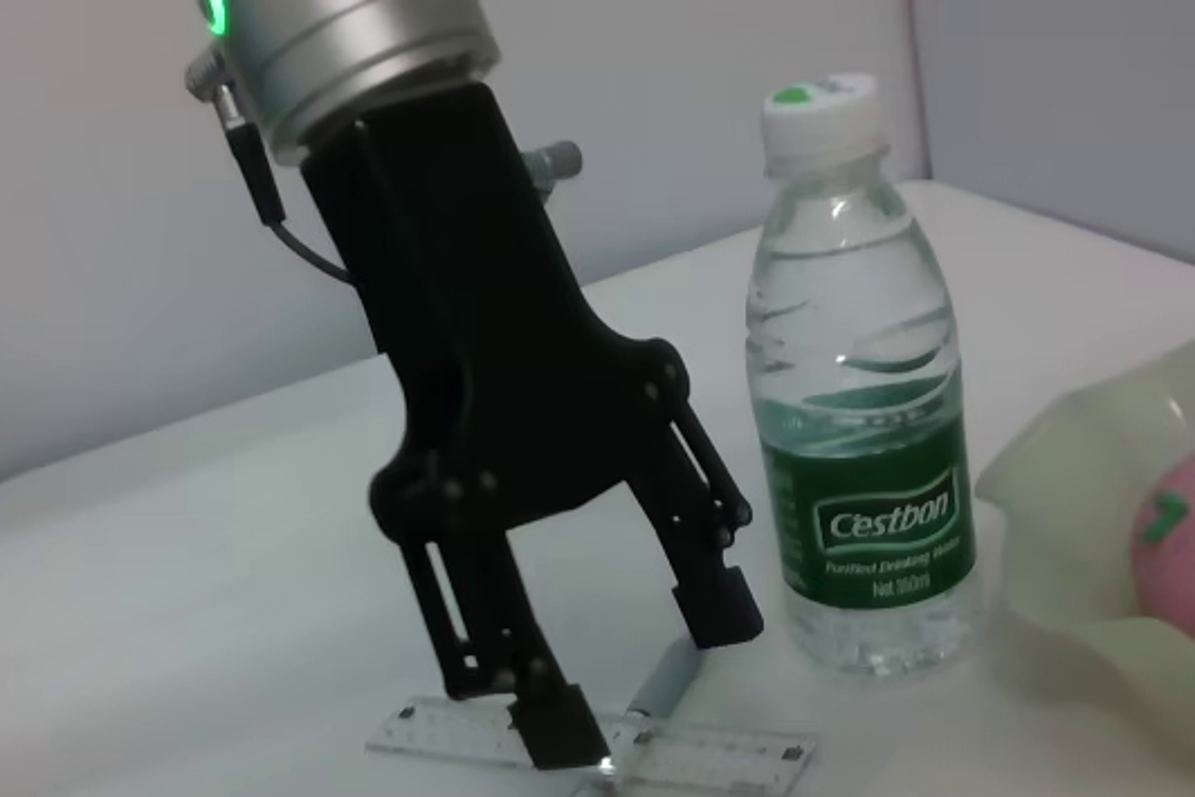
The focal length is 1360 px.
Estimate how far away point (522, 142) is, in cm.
79.8
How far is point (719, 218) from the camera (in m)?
0.84
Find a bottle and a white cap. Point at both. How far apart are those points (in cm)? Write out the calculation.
Bottle: pixel (852, 349), depth: about 37.8 cm
White cap: pixel (818, 124), depth: about 35.7 cm
Gap in the image plane: about 5.7 cm
Depth gap = 37.8 - 35.7 = 2.1 cm
Total distance = sqrt(gap in the image plane^2 + depth gap^2) = sqrt(5.7^2 + 2.1^2) = 6.1 cm
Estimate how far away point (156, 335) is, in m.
0.79
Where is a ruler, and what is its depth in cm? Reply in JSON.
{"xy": [672, 753], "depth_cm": 41.7}
